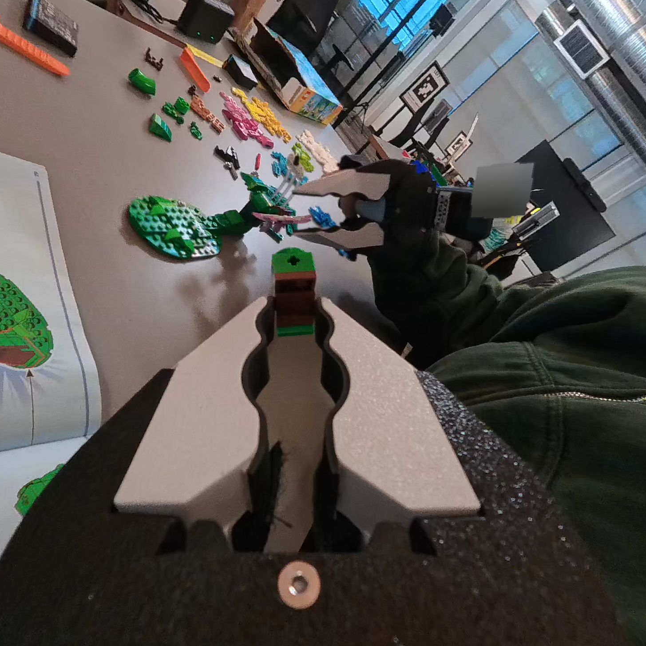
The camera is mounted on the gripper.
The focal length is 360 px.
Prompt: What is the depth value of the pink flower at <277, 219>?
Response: 35.9 cm

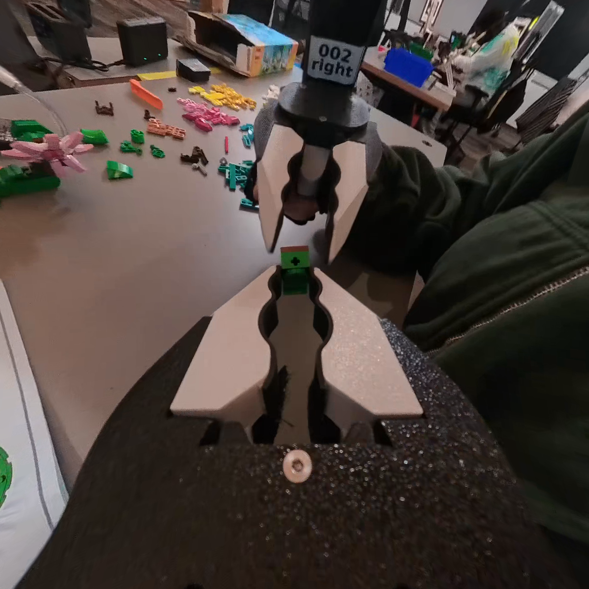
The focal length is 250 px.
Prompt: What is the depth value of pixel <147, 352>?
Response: 19.2 cm

